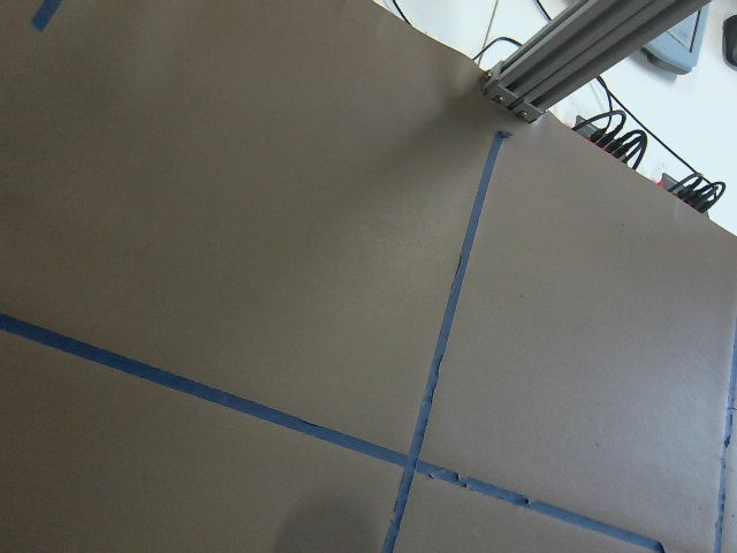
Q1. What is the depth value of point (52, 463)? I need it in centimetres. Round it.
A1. 35

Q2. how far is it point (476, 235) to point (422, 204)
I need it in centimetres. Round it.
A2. 6

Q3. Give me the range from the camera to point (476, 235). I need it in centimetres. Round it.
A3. 52

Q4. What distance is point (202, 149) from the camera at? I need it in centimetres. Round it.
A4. 43

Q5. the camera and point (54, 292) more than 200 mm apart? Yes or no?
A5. Yes.

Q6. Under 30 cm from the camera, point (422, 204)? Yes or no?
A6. No.

